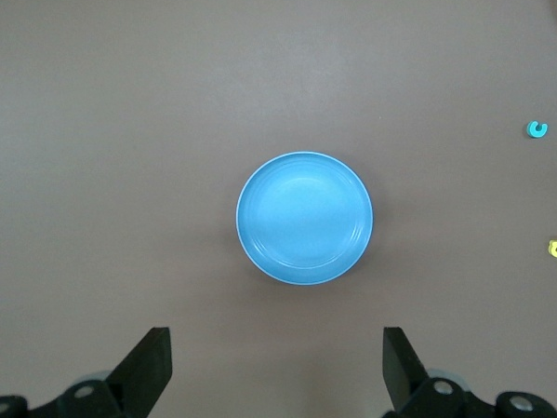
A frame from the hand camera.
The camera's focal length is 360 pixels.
Operator: How much do the fingers need to go left or right to get in line with the blue plate located at <304, 218>?
Robot: 1.6 centimetres right
Operator: Quick one: depth of the blue plate located at <304, 218>?
[A] 54.2 centimetres [B] 33.0 centimetres
Robot: [A] 54.2 centimetres
